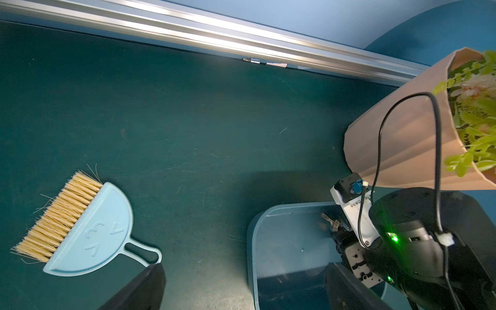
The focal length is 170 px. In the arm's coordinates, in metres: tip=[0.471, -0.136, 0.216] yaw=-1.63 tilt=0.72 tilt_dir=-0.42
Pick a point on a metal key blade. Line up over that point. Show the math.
Metal key blade: at (330, 221)
Going straight down, the gripper lands at: (208, 222)
Error right in the picture ≈ 0.235 m
Error up in the picture ≈ -0.006 m
Picture right, in the arm's axes = (cos(yaw), sin(yaw)) = (cos(-1.63), sin(-1.63)) = (-0.059, -0.998)
Picture up, in the arm's axes = (-sin(yaw), cos(yaw)) = (0.998, -0.059)
Move = error right × picture right + error up × picture up = 0.235 × (-0.059, -0.998) + (-0.006) × (0.998, -0.059) = (-0.020, -0.234) m
Goal = tip + move = (0.471, -0.136) + (-0.020, -0.234) = (0.451, -0.370) m
Length of the move = √((-0.020)² + (-0.234)²) = 0.235 m
Lined up to begin with (within 0.02 m)? 0.235 ≥ 0.02, so no
